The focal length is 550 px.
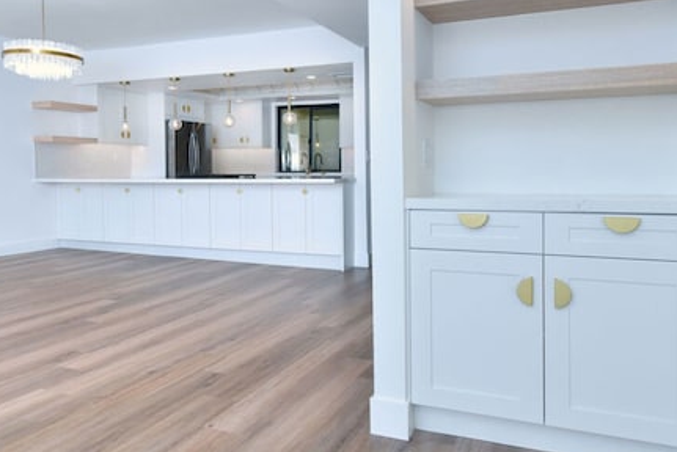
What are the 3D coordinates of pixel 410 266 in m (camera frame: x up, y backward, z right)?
(-0.15, -2.10, 0.27)

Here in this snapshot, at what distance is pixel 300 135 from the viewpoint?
858 cm

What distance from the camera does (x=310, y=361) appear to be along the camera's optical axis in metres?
2.87

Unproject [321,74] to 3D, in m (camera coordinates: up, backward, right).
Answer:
(1.82, -6.50, -0.21)

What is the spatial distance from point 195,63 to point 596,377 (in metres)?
5.62

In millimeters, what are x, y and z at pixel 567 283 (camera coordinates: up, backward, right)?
(-194, -1903, 784)

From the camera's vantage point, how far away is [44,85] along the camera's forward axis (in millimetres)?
6883

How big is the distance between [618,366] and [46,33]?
21.3 feet

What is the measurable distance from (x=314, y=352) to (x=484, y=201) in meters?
1.45

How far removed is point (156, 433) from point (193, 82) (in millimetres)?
5491

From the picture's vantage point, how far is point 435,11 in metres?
2.20

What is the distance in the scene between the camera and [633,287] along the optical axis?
1.83 metres

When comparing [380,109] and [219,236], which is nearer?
[380,109]

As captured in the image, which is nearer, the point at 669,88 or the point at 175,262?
the point at 669,88

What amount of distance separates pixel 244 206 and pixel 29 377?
3.43 m

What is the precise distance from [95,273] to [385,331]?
13.7ft

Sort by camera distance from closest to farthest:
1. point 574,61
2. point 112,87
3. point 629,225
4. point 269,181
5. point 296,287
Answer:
1. point 629,225
2. point 574,61
3. point 296,287
4. point 269,181
5. point 112,87

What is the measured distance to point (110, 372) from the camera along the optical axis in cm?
274

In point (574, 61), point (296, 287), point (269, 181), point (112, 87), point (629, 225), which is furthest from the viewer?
point (112, 87)

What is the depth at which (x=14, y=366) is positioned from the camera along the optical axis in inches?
112

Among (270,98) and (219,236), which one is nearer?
(219,236)

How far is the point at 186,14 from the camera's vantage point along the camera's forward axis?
526cm

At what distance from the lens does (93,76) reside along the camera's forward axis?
6.91 metres
